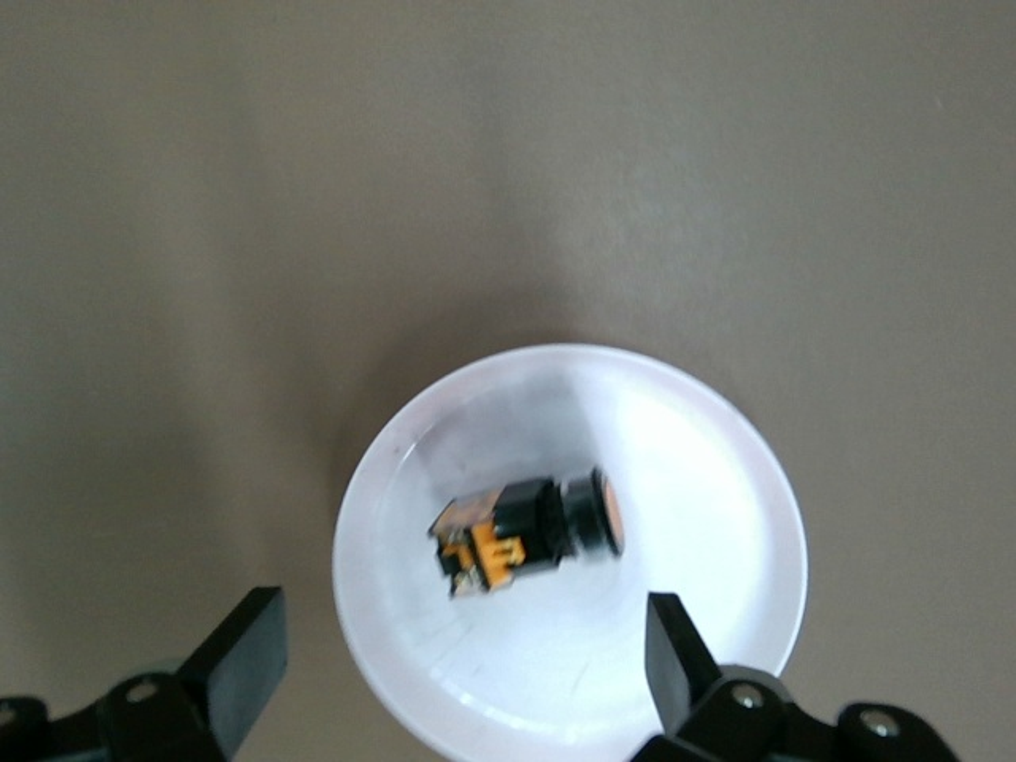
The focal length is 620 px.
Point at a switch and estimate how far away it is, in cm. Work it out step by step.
Pixel: (532, 535)
Edges: (513, 483), (538, 571)
Apparent size = sqrt((538 - 513)^2 + (571 - 483)^2) = 91 px
True size: about 3.5 cm
Distance from the camera = focal length * true size / apparent size = 620 * 3.5 / 91 = 23.8 cm
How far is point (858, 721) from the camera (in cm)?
9.7
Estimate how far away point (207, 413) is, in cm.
26.0
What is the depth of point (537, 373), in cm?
24.0
